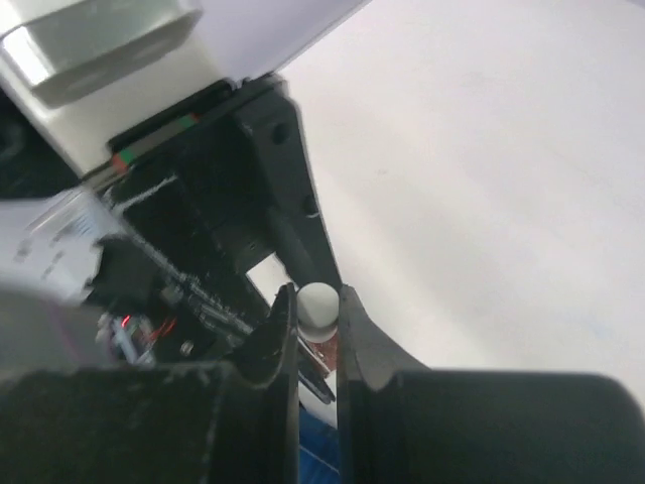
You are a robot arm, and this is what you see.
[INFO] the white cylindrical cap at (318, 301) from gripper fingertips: 1.7 centimeters.
